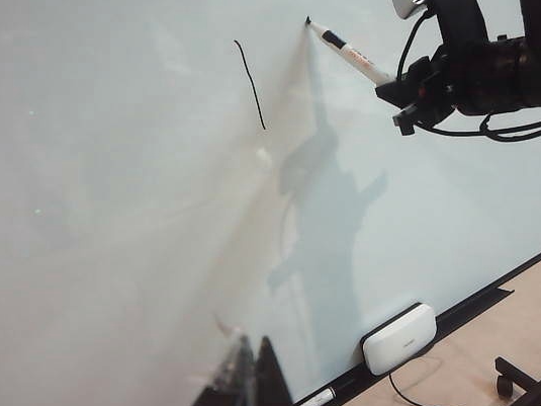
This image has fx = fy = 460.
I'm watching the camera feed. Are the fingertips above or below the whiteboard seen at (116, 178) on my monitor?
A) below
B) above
A)
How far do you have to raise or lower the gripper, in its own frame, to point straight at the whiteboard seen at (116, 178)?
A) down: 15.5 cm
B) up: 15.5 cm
A)
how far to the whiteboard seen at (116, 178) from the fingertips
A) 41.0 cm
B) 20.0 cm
A)
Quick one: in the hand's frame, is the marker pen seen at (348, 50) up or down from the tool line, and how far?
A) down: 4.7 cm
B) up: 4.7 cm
A)
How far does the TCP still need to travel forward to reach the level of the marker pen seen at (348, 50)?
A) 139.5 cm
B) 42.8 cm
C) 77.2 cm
B)
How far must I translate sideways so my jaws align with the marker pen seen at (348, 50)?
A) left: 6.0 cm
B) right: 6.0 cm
B)
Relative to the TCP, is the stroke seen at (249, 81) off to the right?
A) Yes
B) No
B)
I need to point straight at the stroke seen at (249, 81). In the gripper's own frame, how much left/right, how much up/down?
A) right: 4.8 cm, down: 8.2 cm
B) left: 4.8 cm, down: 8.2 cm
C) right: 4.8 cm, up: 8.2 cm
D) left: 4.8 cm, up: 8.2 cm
B)
